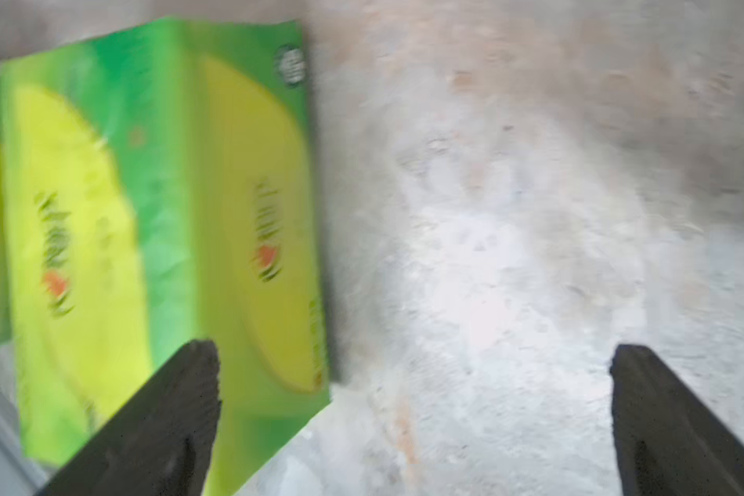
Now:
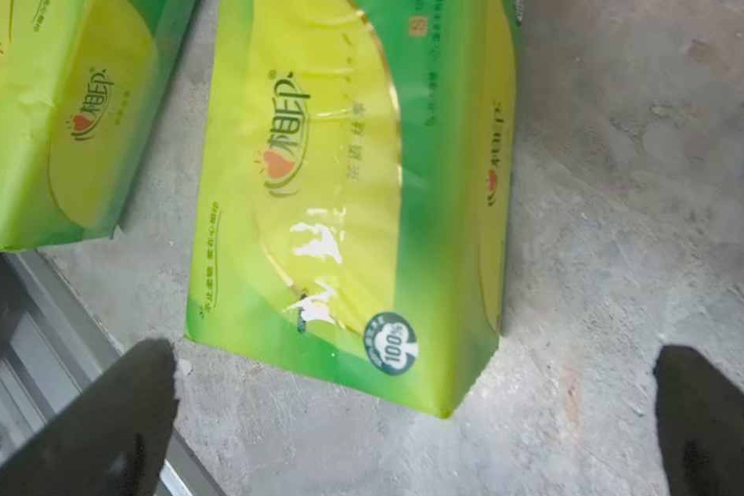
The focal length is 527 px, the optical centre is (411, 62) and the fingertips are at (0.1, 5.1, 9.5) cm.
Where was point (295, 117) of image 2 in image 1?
[60, 237]
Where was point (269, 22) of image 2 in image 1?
[30, 147]
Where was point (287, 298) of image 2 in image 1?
[78, 411]
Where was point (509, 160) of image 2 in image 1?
[308, 220]
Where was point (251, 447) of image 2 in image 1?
out of view
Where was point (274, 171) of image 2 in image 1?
[53, 291]
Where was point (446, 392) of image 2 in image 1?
[223, 476]
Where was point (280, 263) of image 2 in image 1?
[69, 378]
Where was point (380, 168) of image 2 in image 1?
[127, 277]
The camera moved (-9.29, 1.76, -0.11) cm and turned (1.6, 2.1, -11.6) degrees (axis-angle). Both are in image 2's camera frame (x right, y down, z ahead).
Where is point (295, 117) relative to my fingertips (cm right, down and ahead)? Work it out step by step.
Same point in image 1: (60, 237)
Lens distortion: small
Corrected for the turn = (60, 237) rotated by (-1.6, -2.1, 11.6) degrees = (-2, 179)
Shift in x = -2 − 295 = -297 px
Pixels from centre = -2 − 411 = -413 px
Depth = (focal length × move right − pixels from centre × move ahead) / shift = (527 × (-9.29) − (-413) × (-0.11)) / (-297) = (-4895.83 − 45.43) / (-297) = -4941.26 / (-297) = 16.6 cm
Right of the camera = (x − centre x) × depth / focal length = (295 − 411) × 16.6 / 527 = -3.7 cm
Down from the camera = (y − centre y) × depth / focal length = (117 − 62) × 16.6 / 527 = 1.7 cm
From the fingertips = (right, down, depth) − fingertips = (-3.7, 1.7, 16.6) − (0.1, 5.1, 9.5) = (-3.8, -3.4, 7.1) cm
Would closing now pinch that exact spot? no
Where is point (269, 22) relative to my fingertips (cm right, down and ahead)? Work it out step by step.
Same point in image 1: (30, 147)
Lens distortion: small
Corrected for the turn = (30, 147) rotated by (-1.6, -2.1, 11.6) degrees = (-13, 82)
Shift in x = -13 − 269 = -282 px
Pixels from centre = -13 − 411 = -424 px
Depth = (focal length × move right − pixels from centre × move ahead) / shift = (527 × (-9.29) − (-424) × (-0.11)) / (-282) = (-4895.83 − 46.64) / (-282) = -4942.47 / (-282) = 17.5 cm
Right of the camera = (x − centre x) × depth / focal length = (269 − 411) × 17.5 / 527 = -4.7 cm
Down from the camera = (y − centre y) × depth / focal length = (22 − 62) × 17.5 / 527 = -1.3 cm
From the fingertips = (right, down, depth) − fingertips = (-4.7, -1.3, 17.5) − (0.1, 5.1, 9.5) = (-4.8, -6.4, 8.0) cm
Would closing now pinch that exact spot? no
